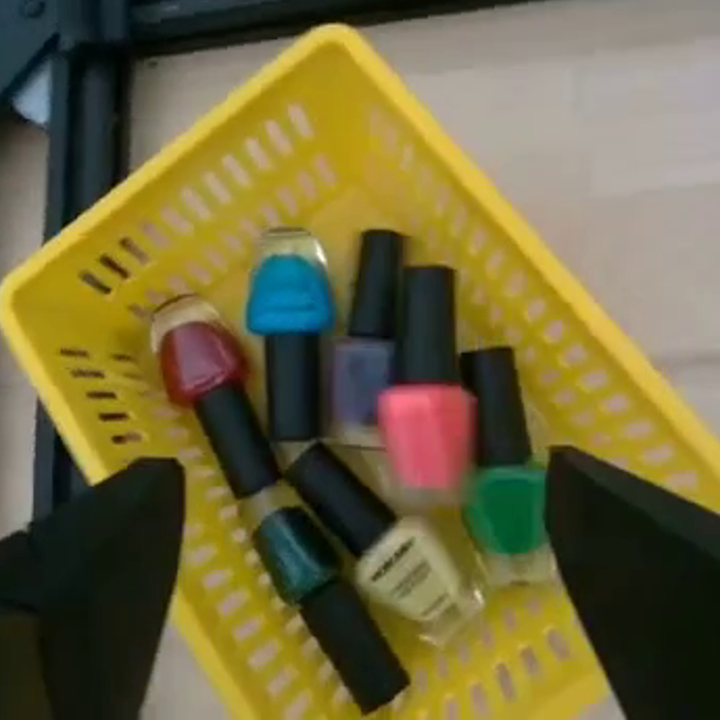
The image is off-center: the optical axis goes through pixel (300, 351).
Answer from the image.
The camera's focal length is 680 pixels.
Give the coordinates of the pink nail polish bottle relative to where the fingertips meet when the gripper is closed, in inches, camera axes x right, y down, z forward.
Answer:
(0.9, 0.1, 2.5)
